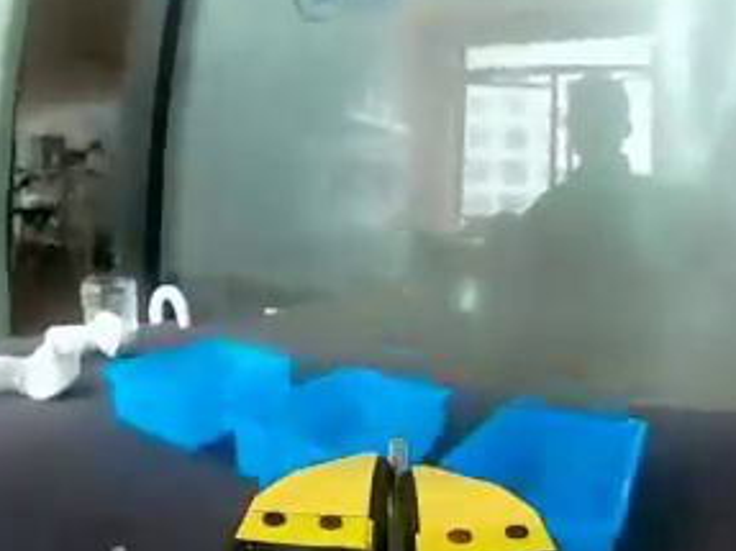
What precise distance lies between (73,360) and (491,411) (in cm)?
45.2

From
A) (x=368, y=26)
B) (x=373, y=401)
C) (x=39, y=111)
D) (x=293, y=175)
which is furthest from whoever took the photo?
(x=39, y=111)

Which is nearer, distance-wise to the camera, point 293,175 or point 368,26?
point 368,26

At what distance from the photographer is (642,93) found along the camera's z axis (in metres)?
0.529

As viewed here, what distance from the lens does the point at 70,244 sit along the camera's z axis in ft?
4.409

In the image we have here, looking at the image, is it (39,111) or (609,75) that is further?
(39,111)

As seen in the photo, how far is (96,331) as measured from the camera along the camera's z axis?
654 mm

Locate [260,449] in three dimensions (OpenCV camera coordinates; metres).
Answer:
(-0.080, 0.129, 0.381)

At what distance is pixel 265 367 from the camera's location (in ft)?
1.849

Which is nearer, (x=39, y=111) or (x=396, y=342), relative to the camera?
(x=396, y=342)

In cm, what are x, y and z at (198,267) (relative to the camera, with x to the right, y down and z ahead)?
(-29.7, -0.9, 92.5)

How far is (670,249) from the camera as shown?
0.536 meters

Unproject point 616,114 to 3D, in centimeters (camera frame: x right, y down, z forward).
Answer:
(28.1, -17.8, 54.9)

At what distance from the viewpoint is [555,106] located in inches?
23.02

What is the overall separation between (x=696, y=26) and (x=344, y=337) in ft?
2.009

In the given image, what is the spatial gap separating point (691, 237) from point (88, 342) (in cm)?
74.1

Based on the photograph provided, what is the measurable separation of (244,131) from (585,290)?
0.571m

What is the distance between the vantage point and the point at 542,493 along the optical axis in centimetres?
38.8

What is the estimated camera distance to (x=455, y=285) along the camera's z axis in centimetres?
67.7

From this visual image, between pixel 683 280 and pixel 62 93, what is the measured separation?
1512 millimetres

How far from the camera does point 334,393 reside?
20.01 inches

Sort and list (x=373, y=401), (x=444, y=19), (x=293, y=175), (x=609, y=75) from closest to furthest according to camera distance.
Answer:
(x=373, y=401) → (x=609, y=75) → (x=444, y=19) → (x=293, y=175)

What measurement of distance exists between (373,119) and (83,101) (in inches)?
37.35
